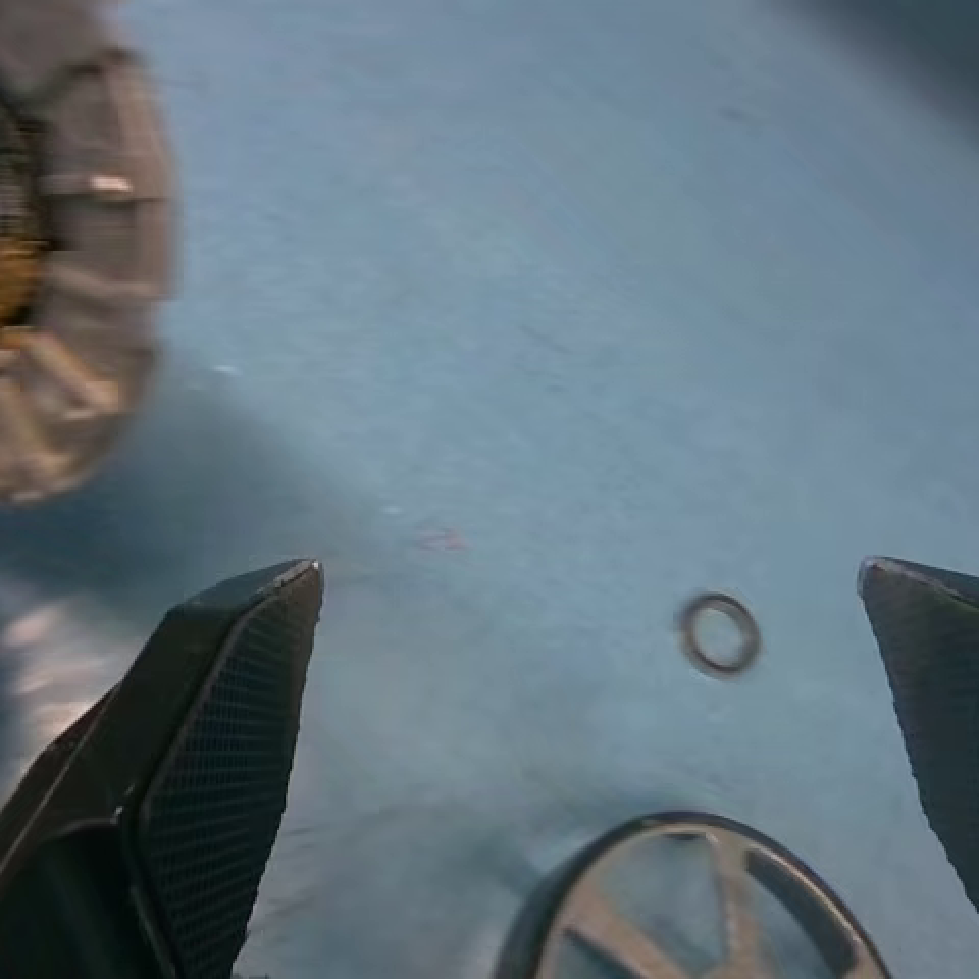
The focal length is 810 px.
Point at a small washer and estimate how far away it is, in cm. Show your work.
Pixel: (718, 631)
Edge pixels: (690, 598), (744, 670)
Size in the image = sqrt((744 - 690)^2 + (670 - 598)^2) = 90 px
Physical size: about 2.5 cm
Distance from the camera = focal length * physical size / size in the image = 810 * 2.5 / 90 = 22.5 cm
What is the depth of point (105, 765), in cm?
6.3
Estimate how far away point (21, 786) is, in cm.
6.3
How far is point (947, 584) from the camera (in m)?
0.088
